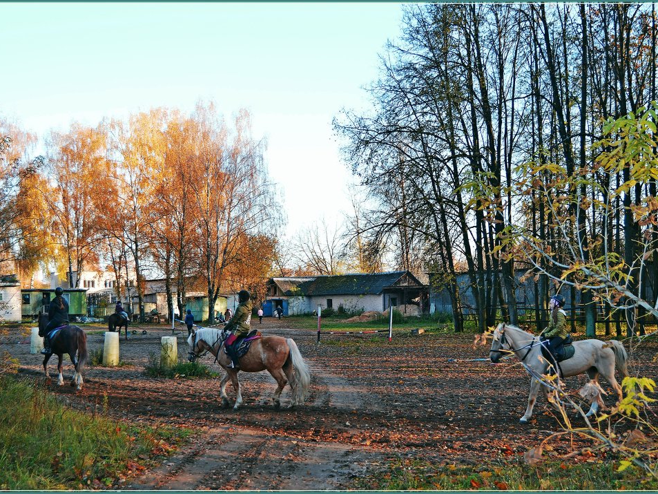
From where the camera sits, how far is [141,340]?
27.2 m

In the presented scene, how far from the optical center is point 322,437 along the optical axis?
8.13m

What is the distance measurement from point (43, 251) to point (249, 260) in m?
13.2

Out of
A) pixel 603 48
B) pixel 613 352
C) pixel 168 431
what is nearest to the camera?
pixel 168 431

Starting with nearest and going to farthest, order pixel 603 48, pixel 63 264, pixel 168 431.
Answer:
pixel 168 431 → pixel 603 48 → pixel 63 264

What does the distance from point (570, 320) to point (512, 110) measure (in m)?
9.64

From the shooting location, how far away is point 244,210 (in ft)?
121

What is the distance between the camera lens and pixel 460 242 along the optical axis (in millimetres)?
26828

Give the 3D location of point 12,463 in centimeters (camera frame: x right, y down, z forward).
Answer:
(-325, 222, 579)

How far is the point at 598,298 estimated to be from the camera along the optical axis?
542 cm

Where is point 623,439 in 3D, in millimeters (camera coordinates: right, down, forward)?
(3901, 2550, 7763)

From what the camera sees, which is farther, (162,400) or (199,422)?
(162,400)

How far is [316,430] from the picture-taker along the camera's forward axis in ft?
28.1

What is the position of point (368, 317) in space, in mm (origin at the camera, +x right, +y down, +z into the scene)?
(3313, 5964, 48762)

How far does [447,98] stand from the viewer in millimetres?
23471

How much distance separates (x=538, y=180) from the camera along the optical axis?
5.41m

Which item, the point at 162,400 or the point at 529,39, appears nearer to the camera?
the point at 162,400

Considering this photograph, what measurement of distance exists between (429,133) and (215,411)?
17531 mm

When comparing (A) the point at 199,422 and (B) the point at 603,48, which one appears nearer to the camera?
(A) the point at 199,422

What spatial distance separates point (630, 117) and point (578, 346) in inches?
261

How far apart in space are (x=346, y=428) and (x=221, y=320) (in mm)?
8583

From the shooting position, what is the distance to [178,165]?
36.9m

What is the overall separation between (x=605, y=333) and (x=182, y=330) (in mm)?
24266
